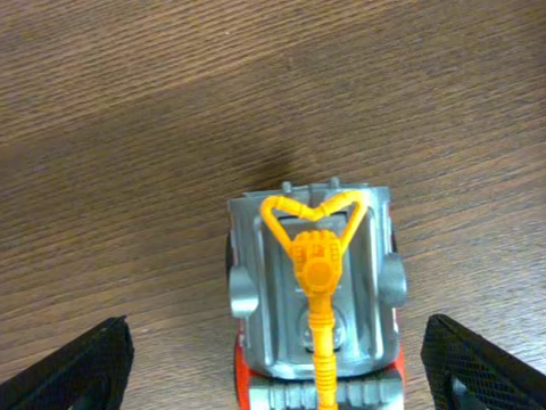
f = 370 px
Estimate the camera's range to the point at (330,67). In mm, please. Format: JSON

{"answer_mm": 163}

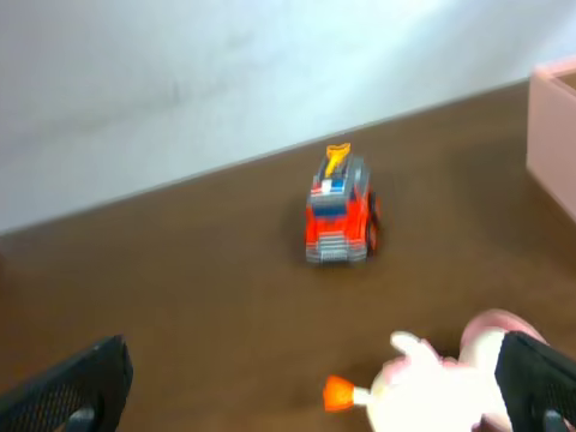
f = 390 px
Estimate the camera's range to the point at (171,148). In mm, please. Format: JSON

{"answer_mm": 618}

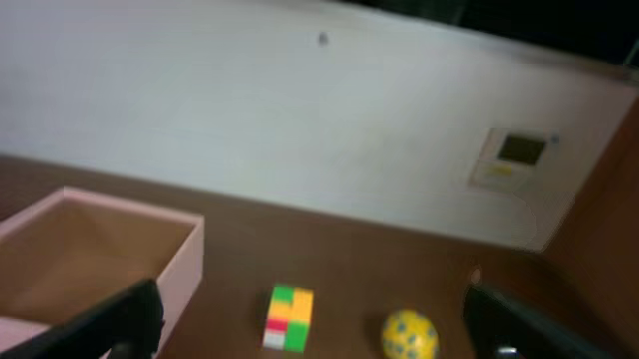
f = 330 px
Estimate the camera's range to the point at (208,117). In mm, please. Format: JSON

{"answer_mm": 610}

